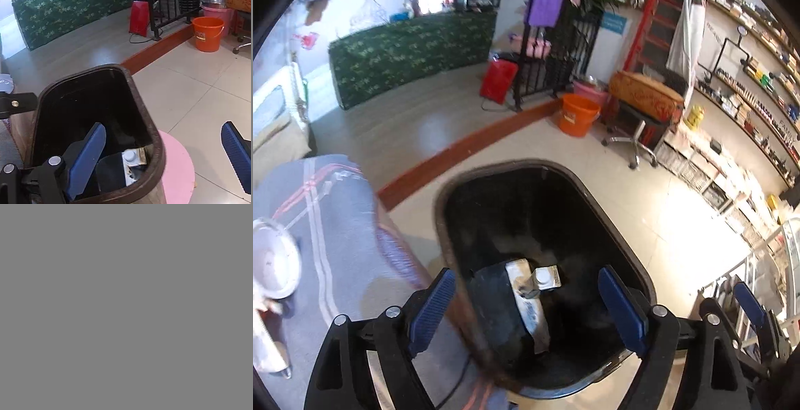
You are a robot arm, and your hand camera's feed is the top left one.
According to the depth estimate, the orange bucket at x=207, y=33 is 125.8 cm from the camera.
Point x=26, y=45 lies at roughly 207.3 cm from the camera.
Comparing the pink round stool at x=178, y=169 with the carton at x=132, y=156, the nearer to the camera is the carton.
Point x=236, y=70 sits 112.5 cm from the camera.
